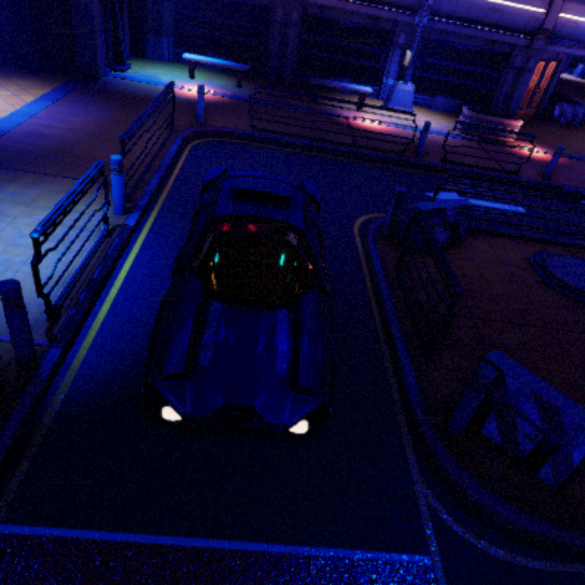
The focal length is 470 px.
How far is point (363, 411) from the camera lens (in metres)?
6.09

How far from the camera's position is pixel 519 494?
516cm

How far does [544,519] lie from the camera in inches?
194

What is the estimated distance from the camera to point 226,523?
453cm

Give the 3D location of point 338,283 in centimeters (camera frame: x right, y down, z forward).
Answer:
(83, -12, 861)

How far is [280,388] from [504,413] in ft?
9.29

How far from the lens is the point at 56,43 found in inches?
627

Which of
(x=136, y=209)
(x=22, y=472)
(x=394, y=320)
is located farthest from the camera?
(x=136, y=209)

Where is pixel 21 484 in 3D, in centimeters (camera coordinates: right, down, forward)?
(-268, 191, 453)

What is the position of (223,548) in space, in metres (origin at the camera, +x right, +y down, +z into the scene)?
(-0.66, 2.46, 4.31)

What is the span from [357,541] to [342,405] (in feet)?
6.02

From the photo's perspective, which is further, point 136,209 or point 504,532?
point 136,209

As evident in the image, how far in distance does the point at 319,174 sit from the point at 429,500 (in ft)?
31.8

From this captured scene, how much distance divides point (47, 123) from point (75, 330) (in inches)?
327

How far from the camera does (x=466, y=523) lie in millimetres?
4953

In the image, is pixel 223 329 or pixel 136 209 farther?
pixel 136 209

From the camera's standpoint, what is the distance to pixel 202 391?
186 inches

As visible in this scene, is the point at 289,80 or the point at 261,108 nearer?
the point at 261,108

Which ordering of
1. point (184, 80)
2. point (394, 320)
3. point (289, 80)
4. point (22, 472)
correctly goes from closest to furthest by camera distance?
1. point (22, 472)
2. point (394, 320)
3. point (184, 80)
4. point (289, 80)

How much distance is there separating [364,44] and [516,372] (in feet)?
61.4

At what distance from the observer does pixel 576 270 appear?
33.0ft

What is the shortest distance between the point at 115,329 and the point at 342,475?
371cm

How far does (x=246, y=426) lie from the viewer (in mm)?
5109
